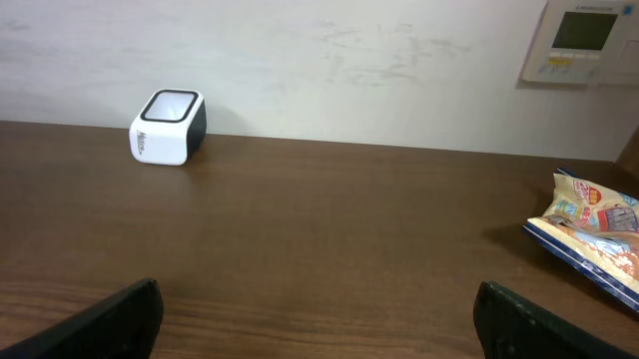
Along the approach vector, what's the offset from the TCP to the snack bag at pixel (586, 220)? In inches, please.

10.6 in

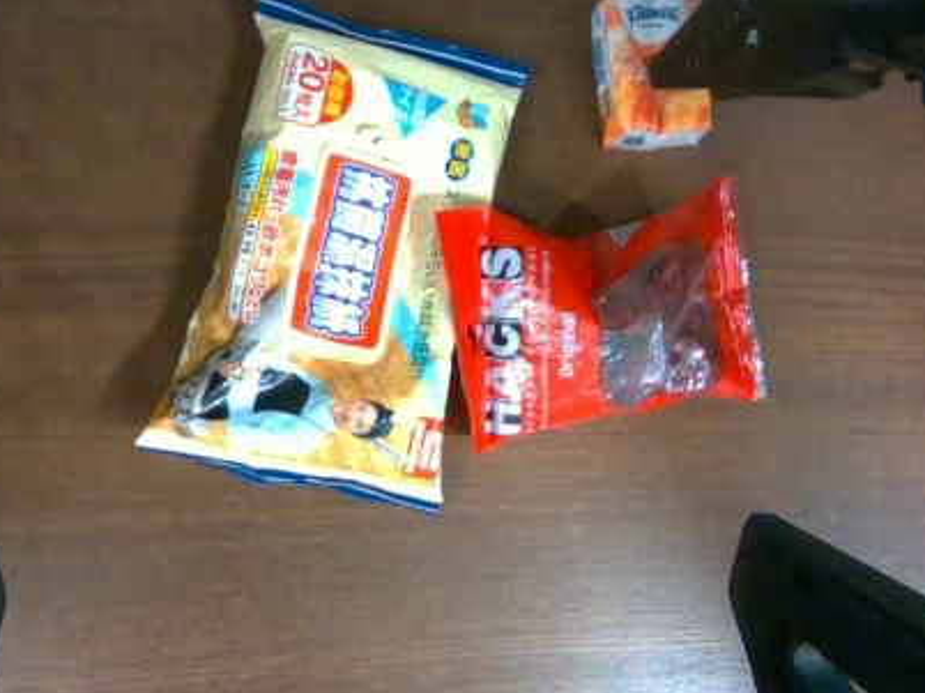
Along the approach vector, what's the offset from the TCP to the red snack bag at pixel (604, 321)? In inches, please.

9.3 in

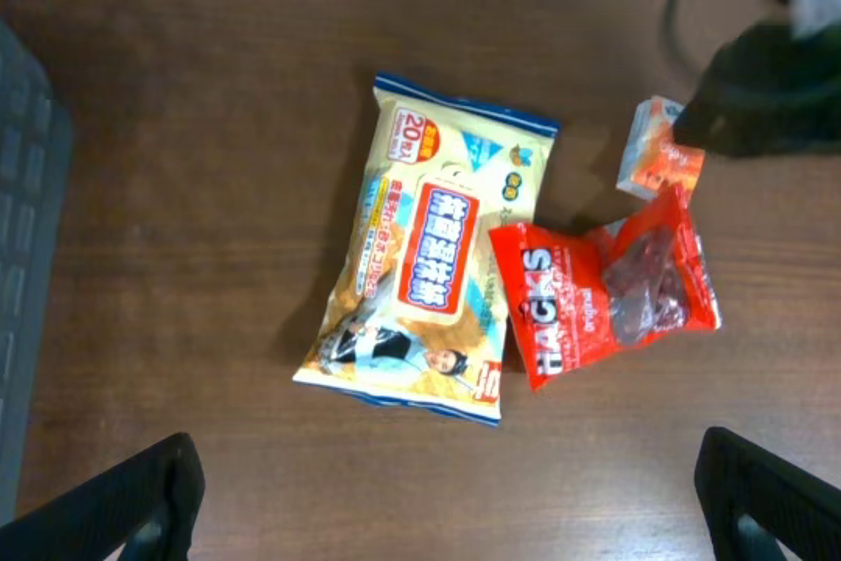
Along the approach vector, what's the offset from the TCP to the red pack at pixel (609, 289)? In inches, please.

9.2 in

